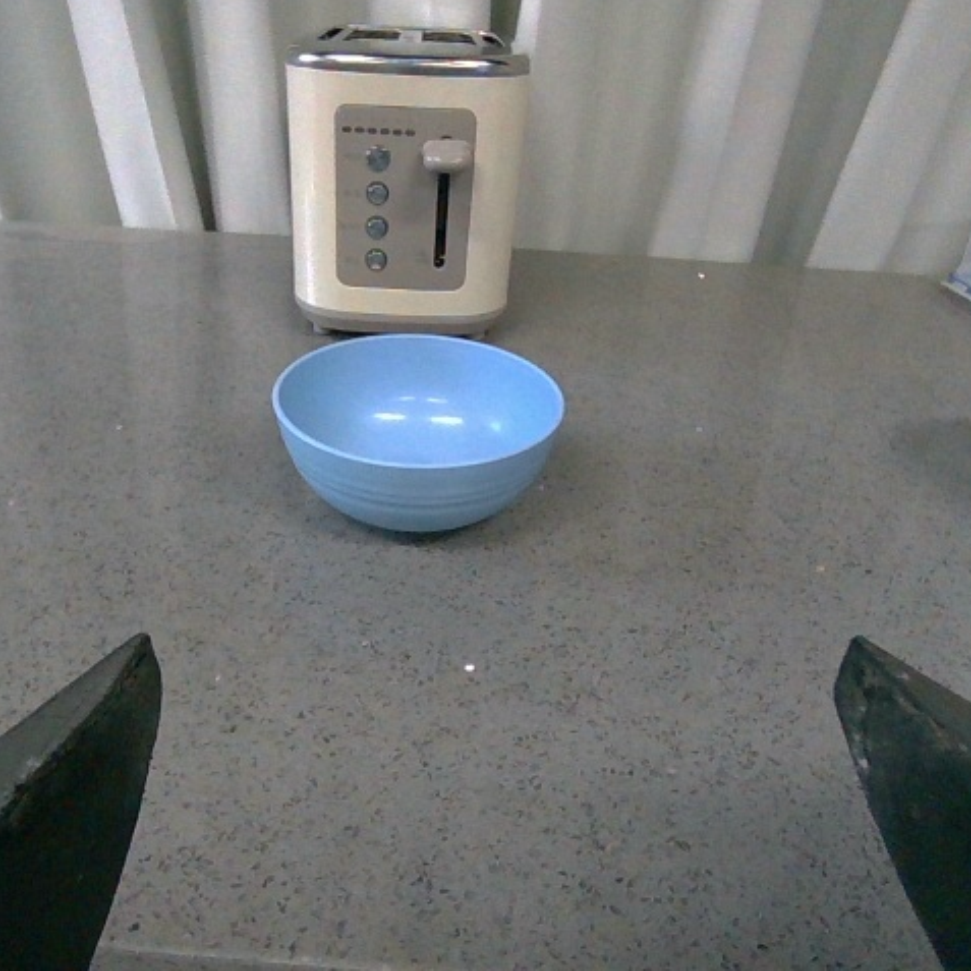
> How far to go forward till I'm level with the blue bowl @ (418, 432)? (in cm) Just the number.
32.8
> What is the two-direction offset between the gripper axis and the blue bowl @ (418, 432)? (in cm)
left by 0.6, down by 12.5
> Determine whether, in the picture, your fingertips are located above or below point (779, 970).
above
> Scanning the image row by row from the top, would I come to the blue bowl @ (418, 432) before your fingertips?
yes
